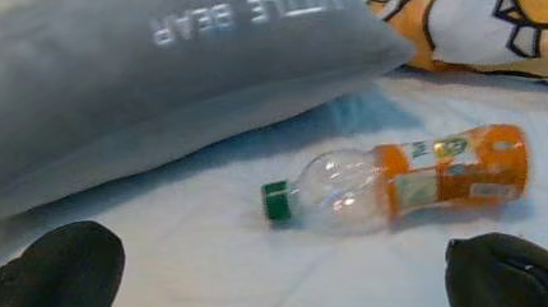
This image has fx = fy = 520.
Does the pillow seen at (x=139, y=64) need a smaller clear spot on the shelf than the bottle seen at (x=348, y=189) before the robot sets it down? No
In a right-to-left scan of the image, is the pillow seen at (x=139, y=64) met before or after the midpoint? After
Compared with panning left, does panning the camera right carry less or more chance of the pillow seen at (x=139, y=64) blocking the middle of the view? Less
